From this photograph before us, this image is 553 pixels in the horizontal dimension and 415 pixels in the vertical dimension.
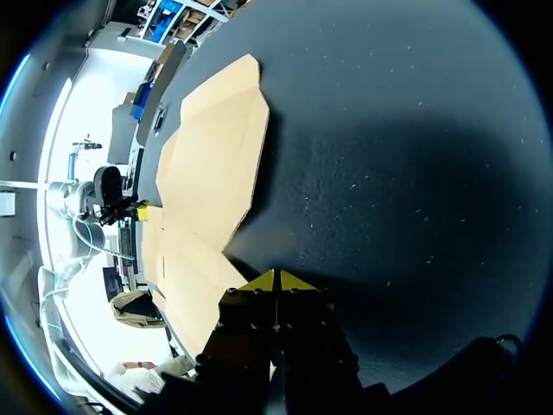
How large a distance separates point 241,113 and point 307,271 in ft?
0.419

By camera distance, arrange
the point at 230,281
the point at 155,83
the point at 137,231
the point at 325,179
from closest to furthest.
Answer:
the point at 325,179, the point at 230,281, the point at 137,231, the point at 155,83

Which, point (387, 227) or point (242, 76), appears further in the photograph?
point (242, 76)

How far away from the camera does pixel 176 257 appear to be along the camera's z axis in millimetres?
212

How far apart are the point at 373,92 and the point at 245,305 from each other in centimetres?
11.9

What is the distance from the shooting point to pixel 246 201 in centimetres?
11.8

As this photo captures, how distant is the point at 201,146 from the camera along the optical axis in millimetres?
176

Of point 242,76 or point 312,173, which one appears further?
point 242,76

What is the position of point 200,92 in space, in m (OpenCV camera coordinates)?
(-0.105, -0.155, 0.192)

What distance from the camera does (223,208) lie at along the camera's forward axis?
0.139m

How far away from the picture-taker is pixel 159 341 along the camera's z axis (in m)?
2.521

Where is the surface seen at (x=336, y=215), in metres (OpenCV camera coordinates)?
(0.027, 0.004, 0.082)

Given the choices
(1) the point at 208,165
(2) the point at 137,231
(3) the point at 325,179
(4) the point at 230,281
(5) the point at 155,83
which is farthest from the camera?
(5) the point at 155,83

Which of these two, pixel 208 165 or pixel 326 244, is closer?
pixel 326 244

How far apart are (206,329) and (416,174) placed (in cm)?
22.8

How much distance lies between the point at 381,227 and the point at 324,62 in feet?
0.347

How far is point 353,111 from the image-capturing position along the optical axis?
7.8 cm

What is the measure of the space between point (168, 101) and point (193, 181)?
16.22 inches

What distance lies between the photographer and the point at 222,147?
147mm

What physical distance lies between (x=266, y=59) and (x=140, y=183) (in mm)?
640

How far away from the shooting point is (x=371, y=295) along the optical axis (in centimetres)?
6.7

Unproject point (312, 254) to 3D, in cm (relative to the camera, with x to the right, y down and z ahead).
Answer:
(1.7, 2.4, 8.9)

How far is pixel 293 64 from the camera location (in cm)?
10.5
